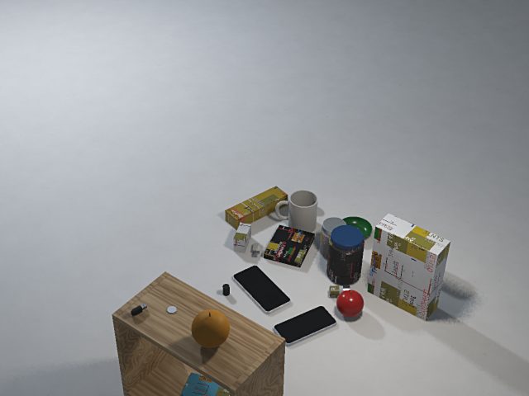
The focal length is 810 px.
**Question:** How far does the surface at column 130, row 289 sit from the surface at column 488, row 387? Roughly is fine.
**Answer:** about 3 feet

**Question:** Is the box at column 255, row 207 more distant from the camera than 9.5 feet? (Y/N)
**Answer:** N

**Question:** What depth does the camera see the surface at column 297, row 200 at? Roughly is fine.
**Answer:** about 7 feet

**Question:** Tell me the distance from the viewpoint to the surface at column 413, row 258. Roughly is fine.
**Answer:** about 6 feet

